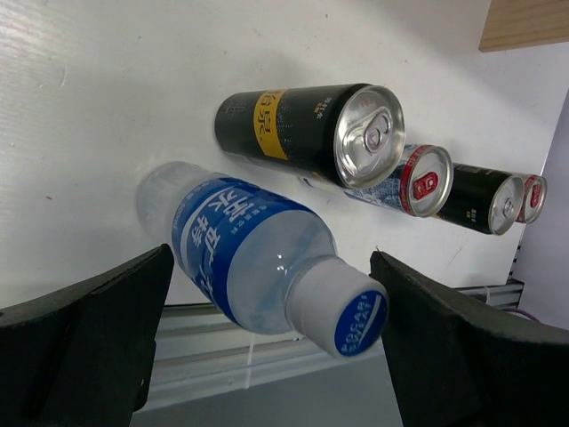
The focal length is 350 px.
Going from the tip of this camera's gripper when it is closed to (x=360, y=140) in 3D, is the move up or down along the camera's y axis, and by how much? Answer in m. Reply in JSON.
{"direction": "up", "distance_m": 0.056}

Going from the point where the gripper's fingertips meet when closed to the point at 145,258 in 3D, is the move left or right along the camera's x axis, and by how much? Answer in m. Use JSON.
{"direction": "left", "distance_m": 0.044}

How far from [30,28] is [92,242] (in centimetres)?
14.1

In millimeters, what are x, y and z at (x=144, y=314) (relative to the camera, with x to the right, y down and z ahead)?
(-48, 34, 121)

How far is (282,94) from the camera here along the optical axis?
0.217 metres

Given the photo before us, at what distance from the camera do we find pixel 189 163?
28.1cm

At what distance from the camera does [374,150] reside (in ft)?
0.613

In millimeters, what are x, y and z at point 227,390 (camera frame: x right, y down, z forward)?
(-58, 180, 357)

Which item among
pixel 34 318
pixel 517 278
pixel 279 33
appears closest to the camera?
pixel 34 318

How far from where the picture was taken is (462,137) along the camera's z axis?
1.622 ft

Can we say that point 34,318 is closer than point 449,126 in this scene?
Yes

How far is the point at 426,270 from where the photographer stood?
526 millimetres

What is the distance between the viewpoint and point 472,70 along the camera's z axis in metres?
0.468

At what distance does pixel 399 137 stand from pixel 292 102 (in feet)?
0.212

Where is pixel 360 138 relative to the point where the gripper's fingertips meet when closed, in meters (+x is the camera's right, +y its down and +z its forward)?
(0.046, -0.058, 0.030)

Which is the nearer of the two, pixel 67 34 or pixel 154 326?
pixel 154 326

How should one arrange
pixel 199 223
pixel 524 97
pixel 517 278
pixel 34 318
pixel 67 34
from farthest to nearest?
1. pixel 517 278
2. pixel 524 97
3. pixel 67 34
4. pixel 199 223
5. pixel 34 318

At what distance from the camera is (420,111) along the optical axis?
0.429 meters

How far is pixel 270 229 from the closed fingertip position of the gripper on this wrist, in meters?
0.016

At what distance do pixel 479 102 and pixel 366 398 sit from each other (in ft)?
1.528

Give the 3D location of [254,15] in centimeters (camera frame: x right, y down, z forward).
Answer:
(-2.3, -16.3, 28.2)

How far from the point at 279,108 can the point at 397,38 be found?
24.6 cm

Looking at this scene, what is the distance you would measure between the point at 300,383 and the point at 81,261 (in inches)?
11.70

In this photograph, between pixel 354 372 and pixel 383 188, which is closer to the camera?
pixel 383 188

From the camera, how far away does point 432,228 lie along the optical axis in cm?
50.7

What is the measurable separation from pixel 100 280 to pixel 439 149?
228mm

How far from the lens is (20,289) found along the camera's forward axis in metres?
0.236
